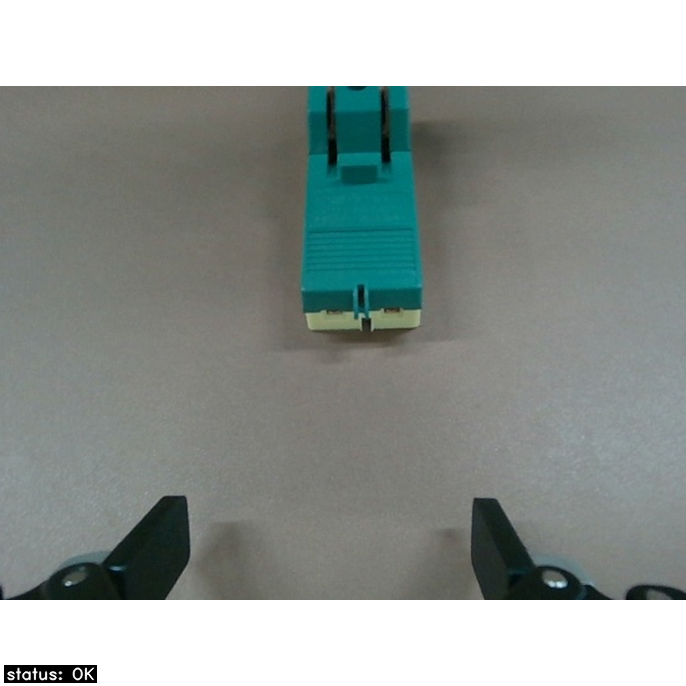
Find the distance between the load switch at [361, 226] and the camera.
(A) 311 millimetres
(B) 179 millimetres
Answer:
(B)
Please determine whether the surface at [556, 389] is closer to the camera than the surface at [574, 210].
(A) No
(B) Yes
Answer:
(B)
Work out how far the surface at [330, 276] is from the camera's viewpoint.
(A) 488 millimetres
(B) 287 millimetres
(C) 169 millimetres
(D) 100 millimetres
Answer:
(C)
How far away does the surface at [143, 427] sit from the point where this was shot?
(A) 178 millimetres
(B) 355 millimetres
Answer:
(A)
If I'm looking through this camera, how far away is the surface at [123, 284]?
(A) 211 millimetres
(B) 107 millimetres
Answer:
(A)
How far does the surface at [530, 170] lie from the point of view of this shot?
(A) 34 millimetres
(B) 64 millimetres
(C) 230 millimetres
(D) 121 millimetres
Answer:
(C)
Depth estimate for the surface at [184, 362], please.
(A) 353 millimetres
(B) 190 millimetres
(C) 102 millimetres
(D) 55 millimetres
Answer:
(B)
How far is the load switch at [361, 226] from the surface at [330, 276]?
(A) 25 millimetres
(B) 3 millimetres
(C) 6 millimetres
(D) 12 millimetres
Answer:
(A)
